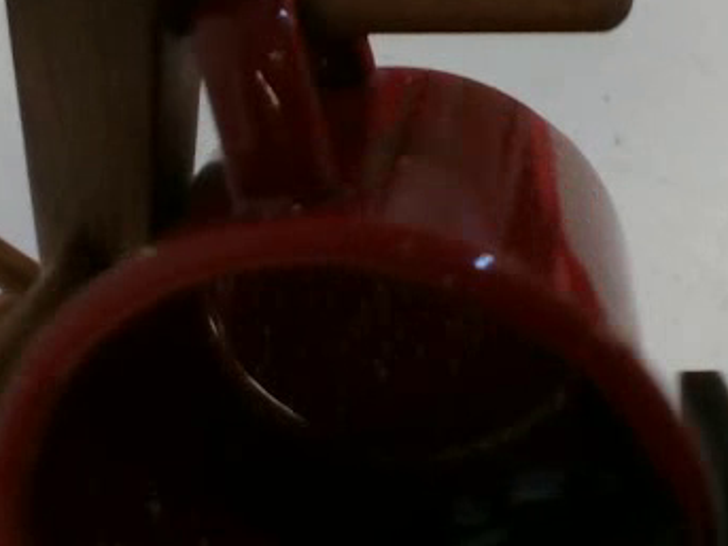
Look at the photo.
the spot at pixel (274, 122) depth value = 152 mm
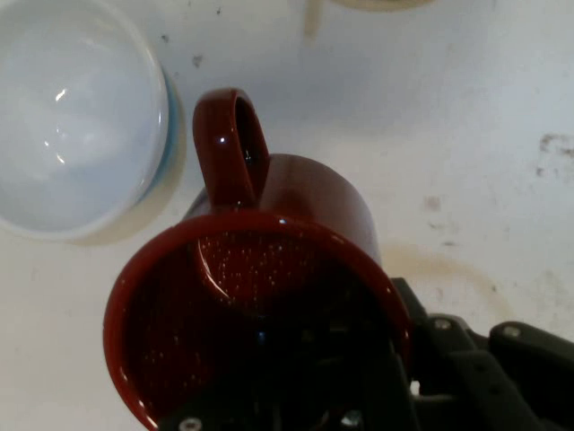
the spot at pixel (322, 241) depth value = 134 mm
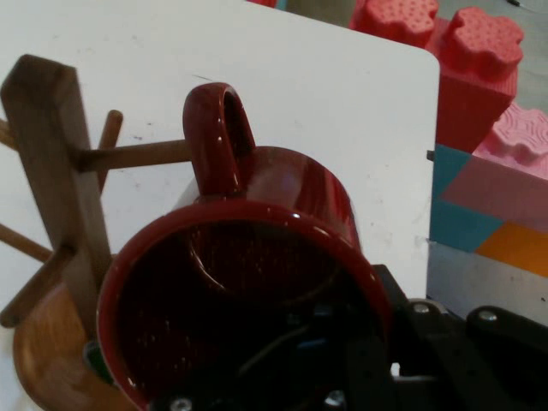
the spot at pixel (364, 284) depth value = 140 mm
